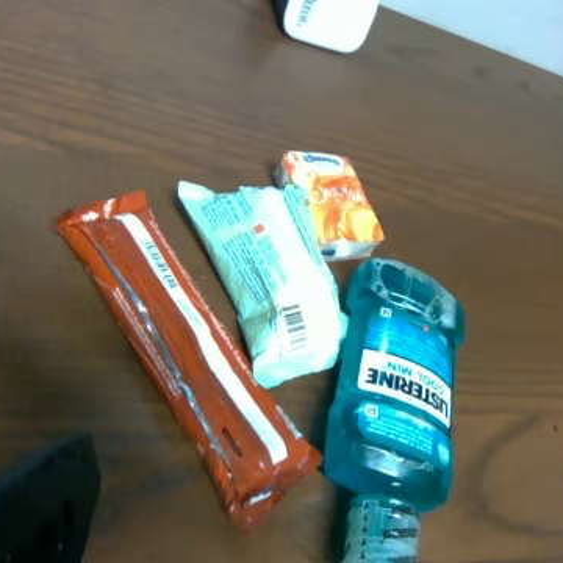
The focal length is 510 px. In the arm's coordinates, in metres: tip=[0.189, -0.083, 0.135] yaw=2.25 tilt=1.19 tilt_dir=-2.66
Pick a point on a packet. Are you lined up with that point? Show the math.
Packet: at (258, 454)
Going straight down, the gripper lands: below the picture
Offset right in the picture: about 0.028 m
Offset up in the picture: about 0.051 m
Picture right, in the arm's axes = (cos(yaw), sin(yaw)) = (cos(2.25), sin(2.25)) = (-0.628, 0.778)
Picture up, in the arm's axes = (-sin(yaw), cos(yaw)) = (-0.778, -0.628)
Move = offset right * picture right + offset up * picture up = 0.028 * (-0.628, 0.778) + 0.051 * (-0.778, -0.628) = (-0.057, -0.010) m
New position = tip + move = (0.189, -0.083) + (-0.057, -0.010) = (0.132, -0.093) m
Length of the move = sqrt((-0.057)^2 + (-0.010)^2) = 0.058 m
Lined up (within 0.02 m)? 0.058 >= 0.02, so no
